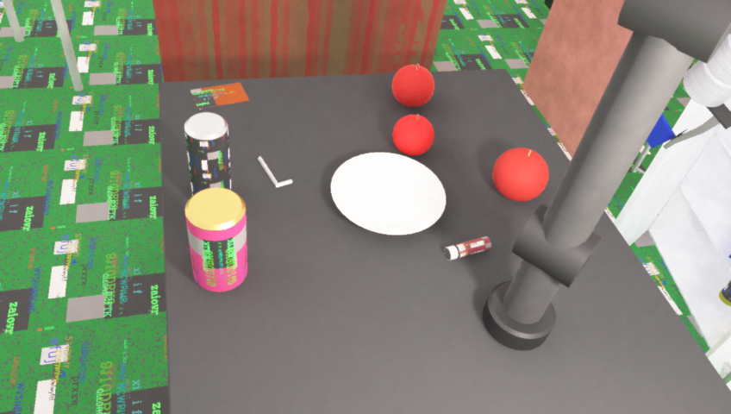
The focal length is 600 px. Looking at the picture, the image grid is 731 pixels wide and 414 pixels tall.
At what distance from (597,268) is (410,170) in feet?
0.994

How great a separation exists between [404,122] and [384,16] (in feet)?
1.967

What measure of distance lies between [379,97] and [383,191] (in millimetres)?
239

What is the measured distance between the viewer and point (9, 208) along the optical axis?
1.617 metres

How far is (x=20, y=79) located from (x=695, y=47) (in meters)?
2.121

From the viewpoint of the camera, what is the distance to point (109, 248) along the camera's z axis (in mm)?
1565

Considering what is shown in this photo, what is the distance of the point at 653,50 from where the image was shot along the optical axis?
1.476 feet

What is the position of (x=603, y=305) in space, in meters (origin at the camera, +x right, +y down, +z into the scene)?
(0.317, 0.131, 0.795)

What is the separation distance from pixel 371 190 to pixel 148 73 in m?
1.512

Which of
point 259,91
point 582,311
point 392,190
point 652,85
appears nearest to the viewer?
point 652,85

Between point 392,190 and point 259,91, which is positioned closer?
point 392,190

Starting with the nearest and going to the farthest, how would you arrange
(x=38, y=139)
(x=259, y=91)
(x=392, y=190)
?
1. (x=392, y=190)
2. (x=259, y=91)
3. (x=38, y=139)

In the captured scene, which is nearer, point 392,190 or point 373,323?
point 373,323

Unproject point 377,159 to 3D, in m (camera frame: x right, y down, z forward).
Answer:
(0.019, -0.072, 0.916)

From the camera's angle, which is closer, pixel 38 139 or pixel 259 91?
pixel 259 91

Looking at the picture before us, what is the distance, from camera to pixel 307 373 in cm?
67.4

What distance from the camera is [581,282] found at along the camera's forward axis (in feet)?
2.687

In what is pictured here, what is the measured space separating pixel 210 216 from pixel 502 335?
369 millimetres

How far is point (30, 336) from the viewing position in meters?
1.367

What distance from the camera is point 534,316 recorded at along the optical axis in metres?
0.706

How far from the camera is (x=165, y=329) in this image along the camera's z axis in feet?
4.670

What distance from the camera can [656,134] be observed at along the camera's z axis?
0.942m

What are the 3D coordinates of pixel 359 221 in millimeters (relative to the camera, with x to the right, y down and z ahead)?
(-9, 20, 821)
